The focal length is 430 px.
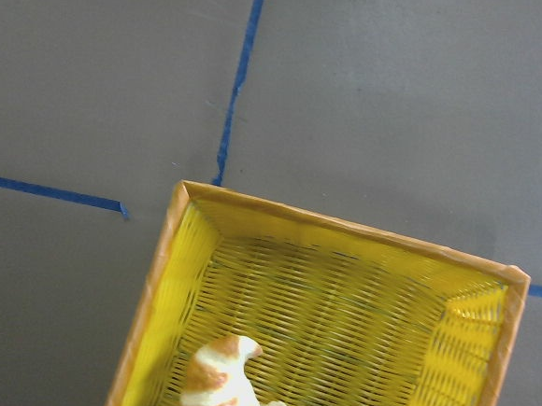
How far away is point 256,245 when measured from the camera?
401 millimetres

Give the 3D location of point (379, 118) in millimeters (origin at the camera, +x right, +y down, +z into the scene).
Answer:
(104, -81, 411)

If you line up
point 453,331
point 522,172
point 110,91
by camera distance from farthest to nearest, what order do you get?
point 110,91
point 522,172
point 453,331

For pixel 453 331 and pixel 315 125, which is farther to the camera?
pixel 315 125

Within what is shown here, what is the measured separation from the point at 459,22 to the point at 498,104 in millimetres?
88

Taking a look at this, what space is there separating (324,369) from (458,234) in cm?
17.4

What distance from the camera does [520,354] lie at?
38.5cm

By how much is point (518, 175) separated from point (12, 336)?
50.7 centimetres

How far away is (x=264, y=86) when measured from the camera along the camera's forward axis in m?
0.423

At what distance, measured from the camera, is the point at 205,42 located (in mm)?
431

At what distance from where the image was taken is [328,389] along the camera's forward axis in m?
0.388

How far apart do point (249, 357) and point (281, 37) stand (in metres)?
0.303

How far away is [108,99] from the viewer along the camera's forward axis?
43.5 centimetres

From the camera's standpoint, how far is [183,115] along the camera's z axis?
42.7cm

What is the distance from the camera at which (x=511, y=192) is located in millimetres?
397

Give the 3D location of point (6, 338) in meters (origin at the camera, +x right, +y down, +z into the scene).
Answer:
(-0.258, 0.132, 0.425)

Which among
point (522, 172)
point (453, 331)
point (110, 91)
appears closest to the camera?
point (453, 331)

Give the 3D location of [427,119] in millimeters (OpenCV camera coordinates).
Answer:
(149, -79, 407)

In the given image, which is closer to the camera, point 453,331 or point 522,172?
point 453,331

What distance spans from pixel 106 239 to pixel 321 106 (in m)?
0.246

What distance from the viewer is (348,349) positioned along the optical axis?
1.279 ft

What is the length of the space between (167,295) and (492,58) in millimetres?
368
